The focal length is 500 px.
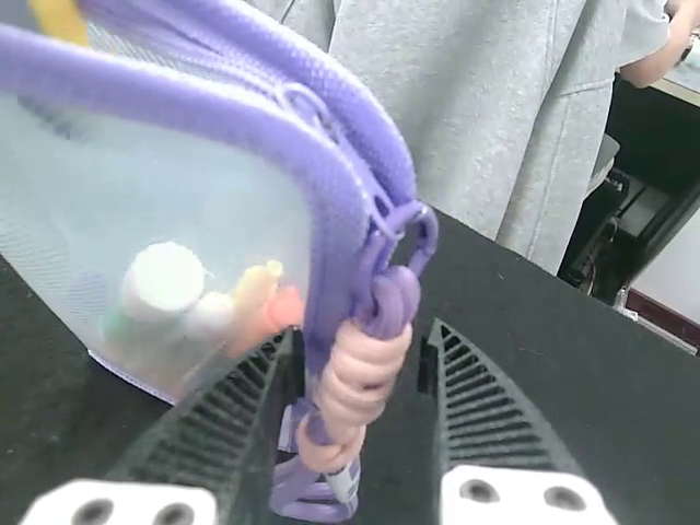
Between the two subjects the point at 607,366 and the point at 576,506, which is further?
the point at 607,366

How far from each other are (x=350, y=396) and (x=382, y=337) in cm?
1.6

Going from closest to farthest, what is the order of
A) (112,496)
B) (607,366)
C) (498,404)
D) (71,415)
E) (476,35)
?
(112,496)
(498,404)
(71,415)
(607,366)
(476,35)

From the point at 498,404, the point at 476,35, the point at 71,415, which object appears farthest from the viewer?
the point at 476,35

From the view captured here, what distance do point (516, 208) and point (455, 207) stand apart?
0.073 m

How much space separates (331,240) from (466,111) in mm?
501

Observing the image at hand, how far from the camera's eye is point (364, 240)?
0.105 meters

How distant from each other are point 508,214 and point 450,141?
0.114 metres

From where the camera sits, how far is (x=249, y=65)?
94mm

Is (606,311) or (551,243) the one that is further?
(551,243)

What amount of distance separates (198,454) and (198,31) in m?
0.077

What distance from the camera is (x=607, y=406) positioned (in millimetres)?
301

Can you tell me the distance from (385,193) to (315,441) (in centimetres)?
6.3

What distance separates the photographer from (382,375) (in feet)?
0.373

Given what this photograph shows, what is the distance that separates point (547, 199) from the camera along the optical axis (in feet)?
1.933

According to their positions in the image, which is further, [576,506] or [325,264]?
[325,264]

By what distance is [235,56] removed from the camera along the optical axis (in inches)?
3.70

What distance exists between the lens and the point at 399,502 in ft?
0.759

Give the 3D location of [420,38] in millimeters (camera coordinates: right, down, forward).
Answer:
(81, -228, 522)

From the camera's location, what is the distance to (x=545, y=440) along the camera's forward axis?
0.087 meters

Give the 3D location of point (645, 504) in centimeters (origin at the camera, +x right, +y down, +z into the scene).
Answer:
(15.8, 13.0, 25.9)

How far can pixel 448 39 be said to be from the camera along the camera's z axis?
1.692ft

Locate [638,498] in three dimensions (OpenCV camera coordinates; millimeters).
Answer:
(155, 127, 261)
